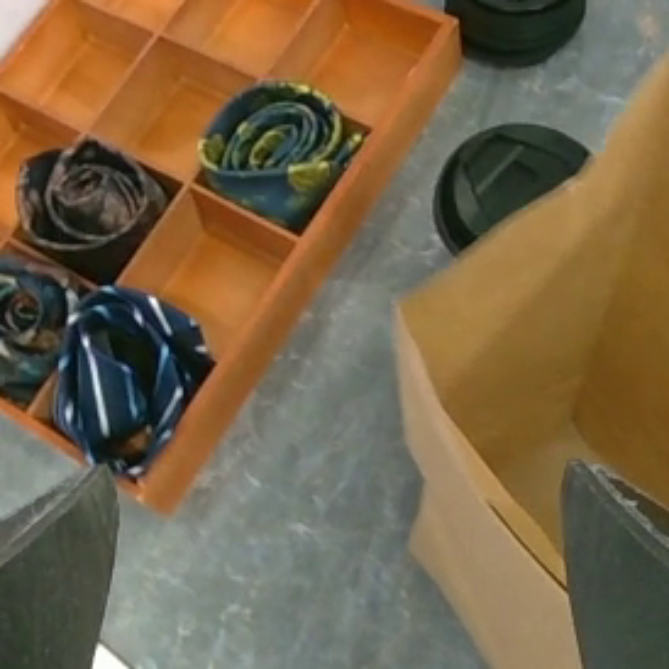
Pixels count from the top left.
object width the camouflage cloth seen at (279, 145) = 8 cm
farther of the camouflage cloth seen at (279, 145) and the black lid seen at (509, 164) = The camouflage cloth
